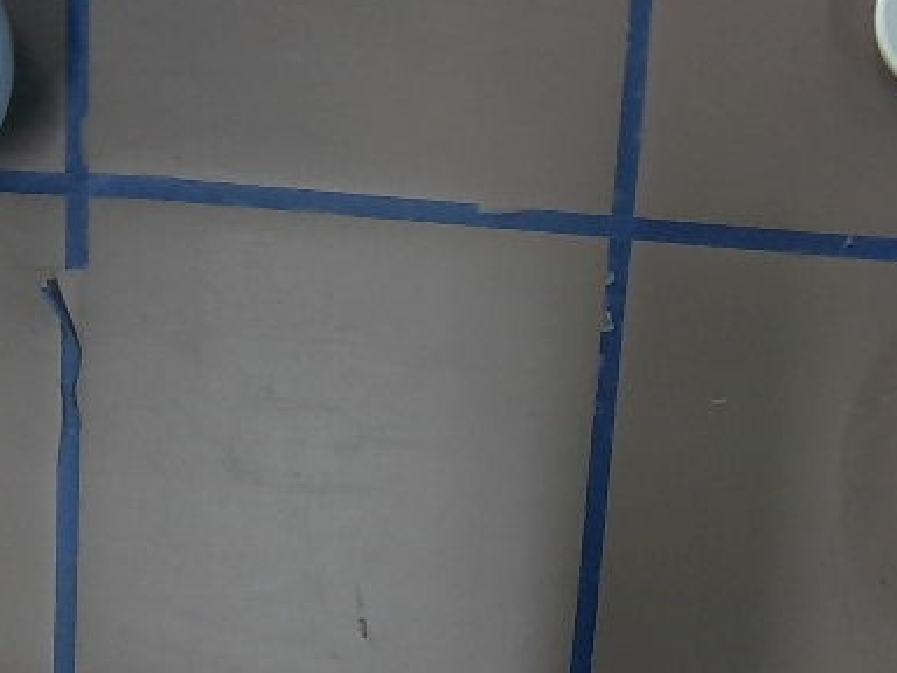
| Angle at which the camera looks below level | 82 degrees |
